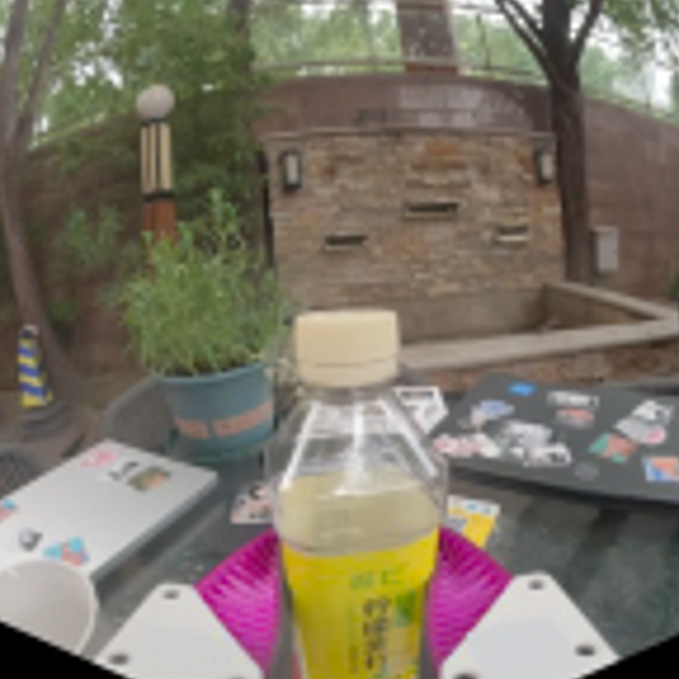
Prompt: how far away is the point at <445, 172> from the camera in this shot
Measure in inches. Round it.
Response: 124 inches

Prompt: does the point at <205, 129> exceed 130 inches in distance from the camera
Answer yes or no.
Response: No

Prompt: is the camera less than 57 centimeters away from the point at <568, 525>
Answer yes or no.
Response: Yes

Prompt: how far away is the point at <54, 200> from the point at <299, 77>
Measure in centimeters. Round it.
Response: 223 centimeters

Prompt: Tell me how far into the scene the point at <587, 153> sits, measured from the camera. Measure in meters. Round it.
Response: 3.30 meters

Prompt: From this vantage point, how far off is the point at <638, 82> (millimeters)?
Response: 3063 millimeters

